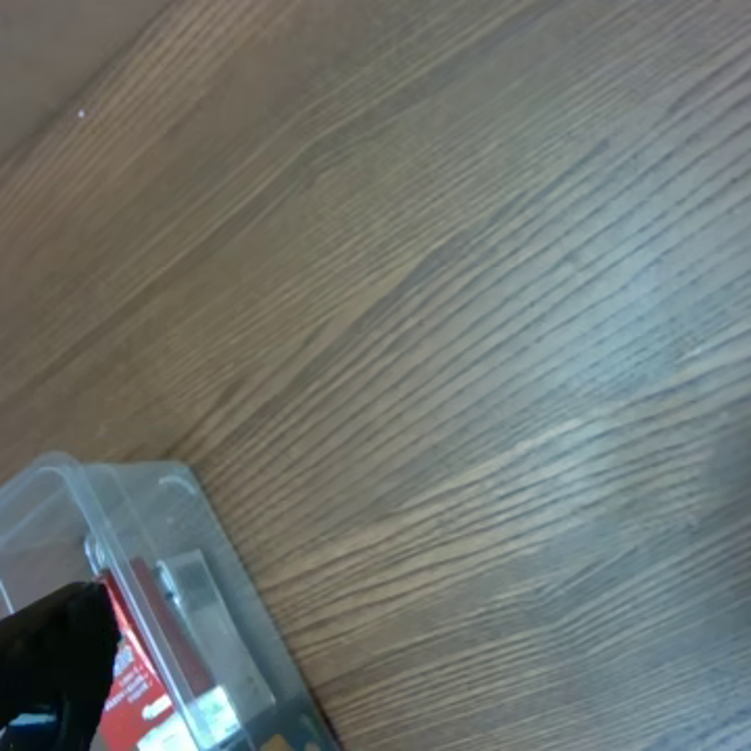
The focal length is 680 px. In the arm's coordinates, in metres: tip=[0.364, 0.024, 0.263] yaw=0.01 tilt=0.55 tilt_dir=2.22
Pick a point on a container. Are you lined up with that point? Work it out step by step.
Container: at (107, 514)
Where the gripper would land: (611, 444)
Gap right in the picture ≈ -0.256 m
Gap up in the picture ≈ -0.041 m
Picture right, in the arm's axes = (cos(yaw), sin(yaw)) = (cos(0.01), sin(0.01)) = (1.000, 0.010)
Picture up, in the arm's axes = (-sin(yaw), cos(yaw)) = (-0.010, 1.000)
Move = gap right × picture right + gap up × picture up = -0.256 × (1.000, 0.010) + (-0.041) × (-0.010, 1.000) = (-0.256, -0.044) m
New position = tip + move = (0.364, 0.024) + (-0.256, -0.044) = (0.108, -0.020) m
Length of the move = √((-0.256)² + (-0.044)²) = 0.260 m
Lined up (within 0.02 m)? 0.260 ≥ 0.02, so no
